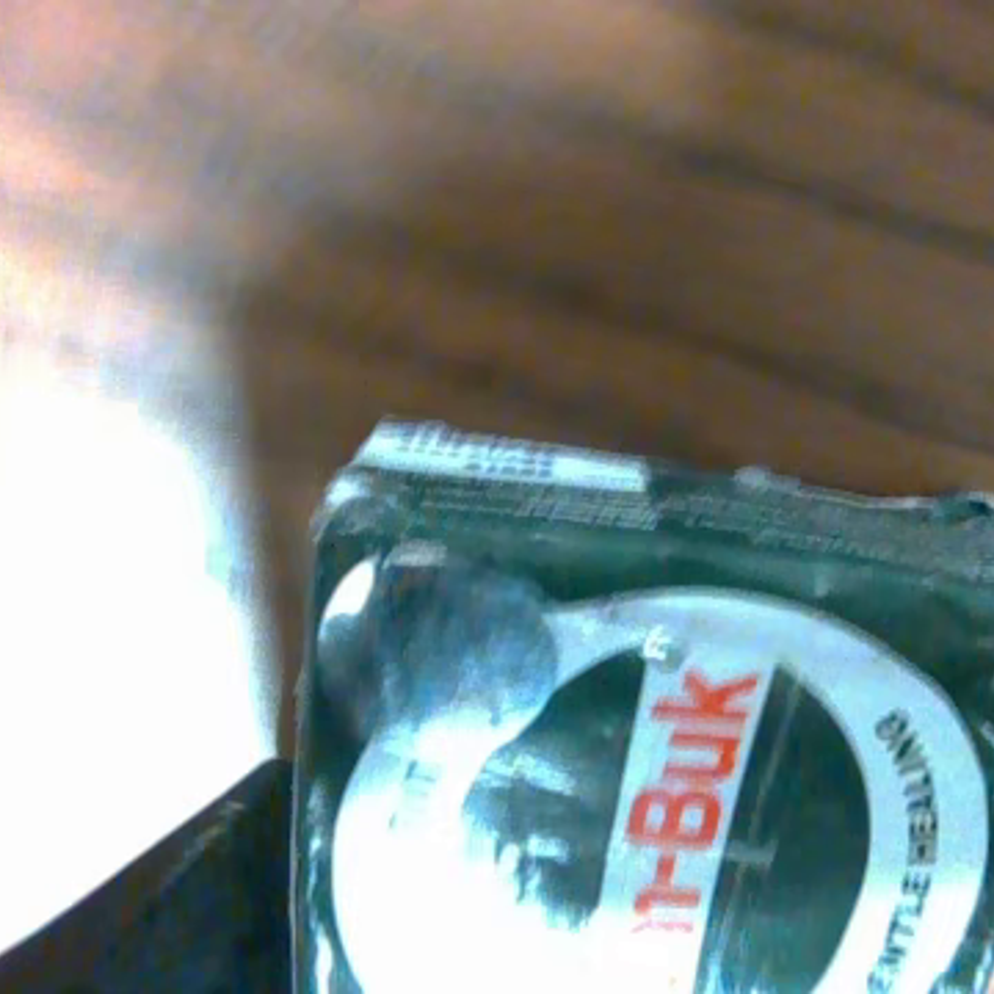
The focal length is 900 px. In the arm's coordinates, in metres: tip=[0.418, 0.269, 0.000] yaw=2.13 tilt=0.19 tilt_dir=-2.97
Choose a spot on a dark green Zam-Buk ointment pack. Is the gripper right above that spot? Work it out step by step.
Dark green Zam-Buk ointment pack: pixel (694, 691)
Spot straight below the gripper: (614, 822)
Error right in the picture ≈ 0.005 m
Error up in the picture ≈ 0.024 m
Picture right, in the arm's axes = (cos(yaw), sin(yaw)) = (cos(2.13), sin(2.13)) = (-0.531, 0.848)
Picture up, in the arm's axes = (-sin(yaw), cos(yaw)) = (-0.848, -0.531)
Move = error right · picture right + error up · picture up = 0.005 · (-0.531, 0.848) + 0.024 · (-0.848, -0.531) = (-0.023, -0.009) m
Goal = tip + move = (0.418, 0.269) + (-0.023, -0.009) = (0.395, 0.260) m
Distance to move = √((-0.023)² + (-0.009)²) = 0.025 m
Lined up (within 0.02 m)? 0.025 ≥ 0.02, so no
